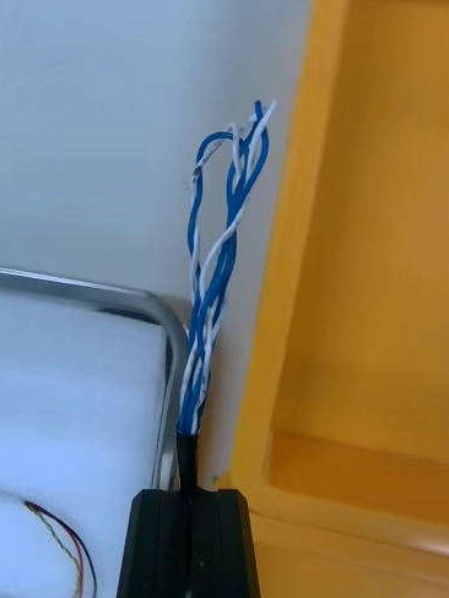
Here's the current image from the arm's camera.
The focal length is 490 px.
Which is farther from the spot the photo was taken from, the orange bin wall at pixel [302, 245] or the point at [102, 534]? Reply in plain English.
The point at [102, 534] lies farther out.

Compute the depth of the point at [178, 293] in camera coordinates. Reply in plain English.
I'd say 30.6 cm.

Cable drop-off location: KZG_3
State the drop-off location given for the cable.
The cable's drop-off location is KZG_3.

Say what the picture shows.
A dark gripper holds a cable with loose twisted wires above a pale surface, between a metal-rimmed tray and an orange bin.

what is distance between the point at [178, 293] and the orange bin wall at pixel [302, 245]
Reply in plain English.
It comes to 10.0 cm.

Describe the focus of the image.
Slightly soft and blurry

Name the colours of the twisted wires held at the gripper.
Blue and white

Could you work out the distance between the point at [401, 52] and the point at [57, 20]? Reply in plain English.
Estimated: 21.1 cm.

